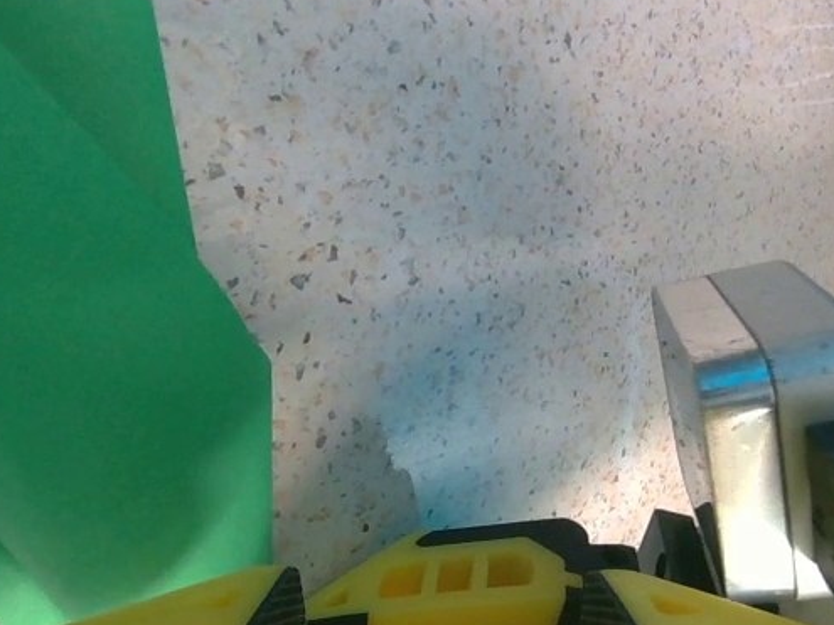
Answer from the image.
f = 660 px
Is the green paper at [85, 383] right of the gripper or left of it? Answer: Left, no doubt.
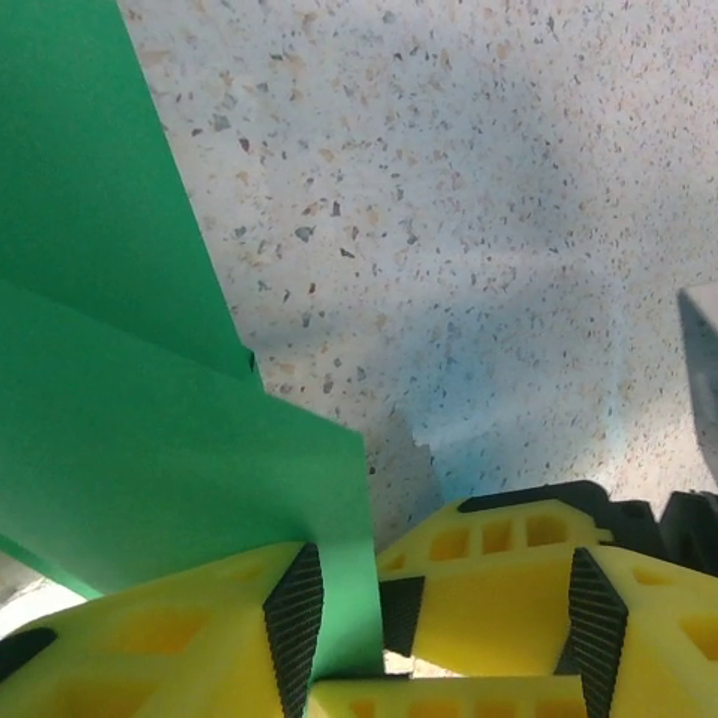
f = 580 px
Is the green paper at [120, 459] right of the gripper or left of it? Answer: Left, no doubt.
